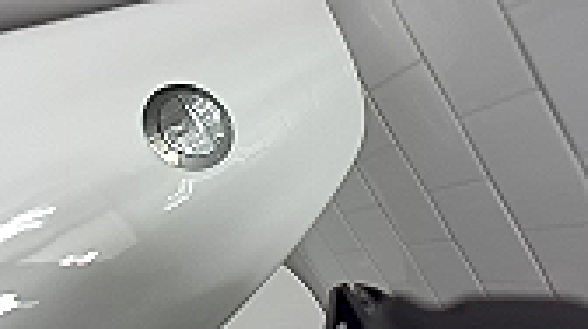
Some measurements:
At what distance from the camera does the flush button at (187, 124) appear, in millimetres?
Its depth is about 200mm.
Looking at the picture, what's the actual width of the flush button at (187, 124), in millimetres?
I'd say 55mm.
